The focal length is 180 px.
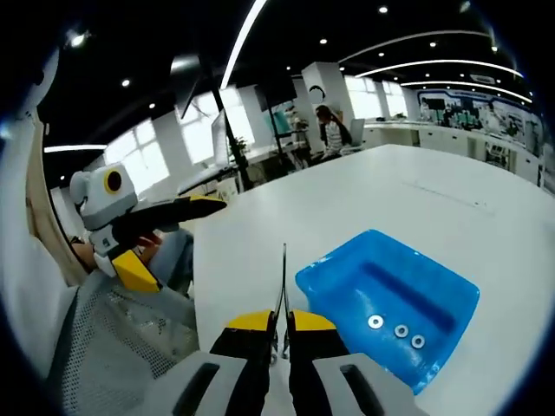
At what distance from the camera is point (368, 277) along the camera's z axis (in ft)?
0.683

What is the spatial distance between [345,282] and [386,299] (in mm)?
59

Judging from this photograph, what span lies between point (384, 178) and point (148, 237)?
0.591 metres

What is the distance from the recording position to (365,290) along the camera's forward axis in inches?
7.64

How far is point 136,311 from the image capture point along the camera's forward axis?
168 mm

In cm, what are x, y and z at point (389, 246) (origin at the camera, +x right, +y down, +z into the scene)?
(13.0, 2.9, 18.7)

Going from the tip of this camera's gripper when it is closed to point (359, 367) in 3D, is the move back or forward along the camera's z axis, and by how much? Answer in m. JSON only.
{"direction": "back", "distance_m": 0.081}

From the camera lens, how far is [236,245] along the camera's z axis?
1.231 ft

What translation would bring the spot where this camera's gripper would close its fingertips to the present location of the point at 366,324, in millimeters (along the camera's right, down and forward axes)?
(87, 47, 30)

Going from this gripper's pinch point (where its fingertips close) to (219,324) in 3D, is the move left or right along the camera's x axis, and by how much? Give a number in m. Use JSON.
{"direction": "left", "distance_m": 0.085}

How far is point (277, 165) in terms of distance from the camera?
8.634ft

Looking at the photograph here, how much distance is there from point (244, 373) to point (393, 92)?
289.30 inches

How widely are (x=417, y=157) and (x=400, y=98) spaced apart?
21.807 ft

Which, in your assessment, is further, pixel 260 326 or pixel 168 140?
pixel 168 140

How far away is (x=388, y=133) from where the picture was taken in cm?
246.9

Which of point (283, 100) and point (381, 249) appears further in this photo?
point (283, 100)

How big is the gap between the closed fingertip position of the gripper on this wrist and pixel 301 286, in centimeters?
5.4

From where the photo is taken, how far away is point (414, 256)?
6.14 inches

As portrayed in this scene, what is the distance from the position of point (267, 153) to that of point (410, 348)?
2.111 m

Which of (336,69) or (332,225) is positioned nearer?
(332,225)

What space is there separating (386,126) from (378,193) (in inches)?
119.01

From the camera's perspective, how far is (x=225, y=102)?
11.526 feet

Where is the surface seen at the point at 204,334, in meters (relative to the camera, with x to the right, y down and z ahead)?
(-0.101, 0.150, 0.196)

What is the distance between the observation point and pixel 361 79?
3934mm

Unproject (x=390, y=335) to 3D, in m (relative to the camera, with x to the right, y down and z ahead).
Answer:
(0.111, 0.115, 0.132)

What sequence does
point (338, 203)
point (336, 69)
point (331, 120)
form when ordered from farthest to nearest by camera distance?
1. point (336, 69)
2. point (331, 120)
3. point (338, 203)

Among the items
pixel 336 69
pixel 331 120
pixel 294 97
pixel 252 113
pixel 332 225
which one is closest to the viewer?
pixel 332 225
